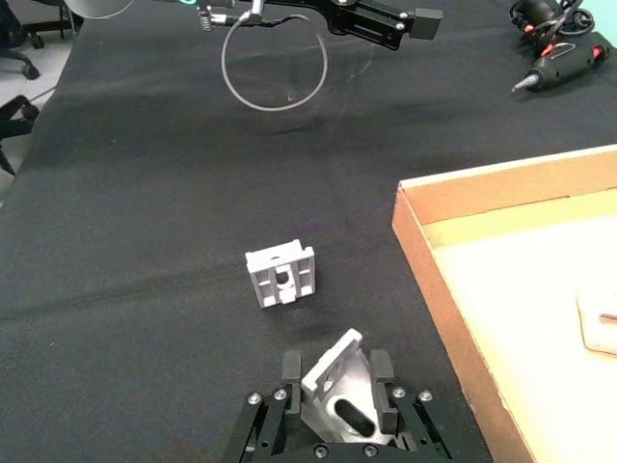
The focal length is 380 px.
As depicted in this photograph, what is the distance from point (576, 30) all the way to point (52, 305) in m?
0.488

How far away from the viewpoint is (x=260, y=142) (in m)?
0.323

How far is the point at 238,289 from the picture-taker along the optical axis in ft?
0.766

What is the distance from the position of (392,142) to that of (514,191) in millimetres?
105

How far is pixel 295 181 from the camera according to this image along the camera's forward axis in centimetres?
29.2

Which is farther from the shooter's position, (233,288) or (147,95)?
(147,95)

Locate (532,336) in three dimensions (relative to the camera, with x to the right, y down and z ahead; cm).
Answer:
(12.5, 5.8, 20.9)

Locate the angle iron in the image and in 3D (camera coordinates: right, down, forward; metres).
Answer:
[339,399], at (0.013, 0.069, 0.155)

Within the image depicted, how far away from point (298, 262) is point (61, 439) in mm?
144

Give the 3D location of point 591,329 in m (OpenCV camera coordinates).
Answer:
(0.157, 0.054, 0.208)

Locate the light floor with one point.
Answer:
(43, 72)

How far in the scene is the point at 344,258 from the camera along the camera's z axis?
24.5cm

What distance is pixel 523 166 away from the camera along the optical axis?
23.9cm

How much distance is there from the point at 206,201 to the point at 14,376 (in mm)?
153

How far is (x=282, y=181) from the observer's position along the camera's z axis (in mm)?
292

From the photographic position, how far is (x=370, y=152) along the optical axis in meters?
0.311

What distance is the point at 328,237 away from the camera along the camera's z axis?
10.11 inches

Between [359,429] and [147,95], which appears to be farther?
[147,95]

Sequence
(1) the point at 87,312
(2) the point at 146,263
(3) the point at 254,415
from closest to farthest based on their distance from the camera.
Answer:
1. (3) the point at 254,415
2. (1) the point at 87,312
3. (2) the point at 146,263
